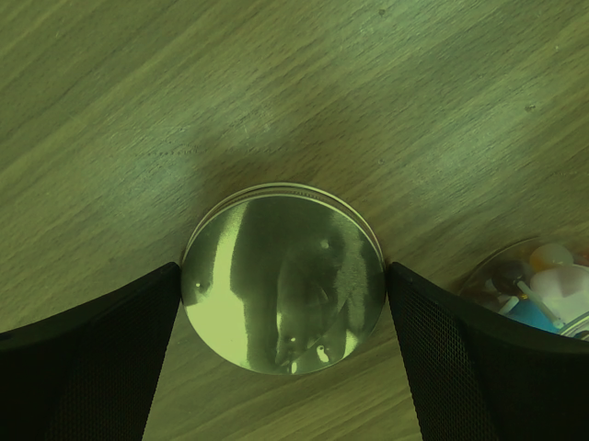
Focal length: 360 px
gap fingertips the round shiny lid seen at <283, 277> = 1.1cm
